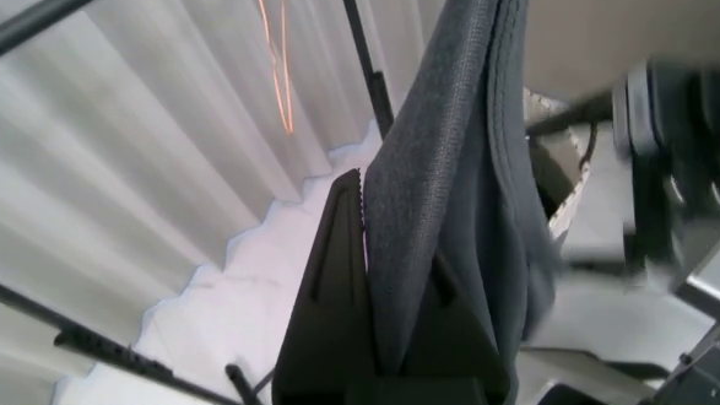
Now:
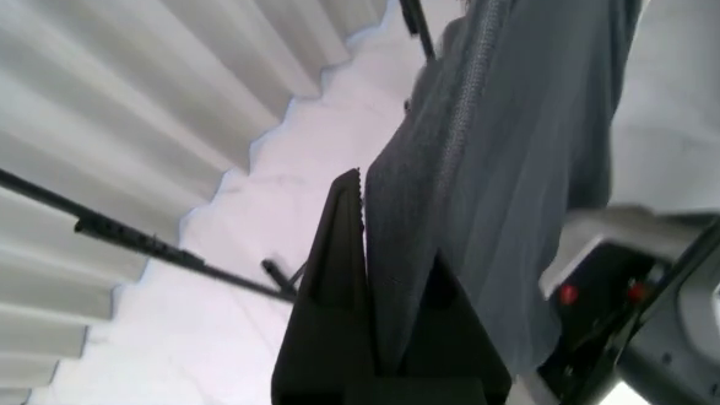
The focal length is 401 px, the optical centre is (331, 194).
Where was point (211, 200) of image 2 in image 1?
[181, 293]
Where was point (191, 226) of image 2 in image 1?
[156, 319]
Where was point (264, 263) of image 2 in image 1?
[228, 368]
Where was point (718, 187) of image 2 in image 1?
[655, 331]
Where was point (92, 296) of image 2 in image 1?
[33, 389]
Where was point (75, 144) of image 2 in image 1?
[56, 231]
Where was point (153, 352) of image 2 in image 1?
out of view
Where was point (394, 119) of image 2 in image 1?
hidden
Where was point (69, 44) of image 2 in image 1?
[73, 141]
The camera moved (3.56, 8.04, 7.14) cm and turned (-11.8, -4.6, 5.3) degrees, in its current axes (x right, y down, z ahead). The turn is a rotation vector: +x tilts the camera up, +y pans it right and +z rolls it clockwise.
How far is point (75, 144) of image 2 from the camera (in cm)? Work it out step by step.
Same point in image 1: (56, 231)
Lens distortion: small
Corrected for the turn = (56, 231) rotated by (11.8, 4.6, -5.3) degrees = (102, 171)
Disparity in x = 102 - 75 = 27 px
Pixels from centre = 102 - 331 = -229 px
Depth = (focal length * move right - pixels from centre * move ahead) / disparity = (401 * 3.56 - (-229) * 7.14) / 27 = (1427.56 - (-1635.06)) / 27 = 3062.62 / 27 = 113.4 cm
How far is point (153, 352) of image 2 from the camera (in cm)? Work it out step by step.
Same point in image 1: out of view, so can't triangulate
Depth by eye: about 137.1 cm
